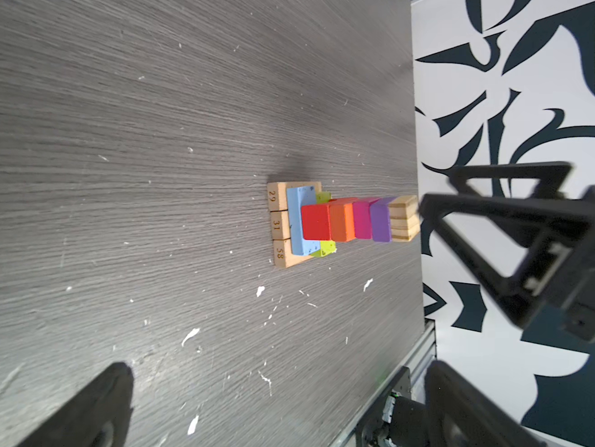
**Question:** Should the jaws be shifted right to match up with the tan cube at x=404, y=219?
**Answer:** yes

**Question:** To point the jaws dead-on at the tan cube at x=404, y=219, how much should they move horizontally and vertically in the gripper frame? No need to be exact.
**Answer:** The gripper should go 4 inches to the right and 1 inch down.

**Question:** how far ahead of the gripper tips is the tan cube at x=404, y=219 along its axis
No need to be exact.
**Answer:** 6 inches in the pointing direction.

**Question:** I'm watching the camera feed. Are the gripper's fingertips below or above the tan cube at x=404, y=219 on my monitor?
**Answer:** In the frame, the gripper's fingertips are below the tan cube at x=404, y=219.

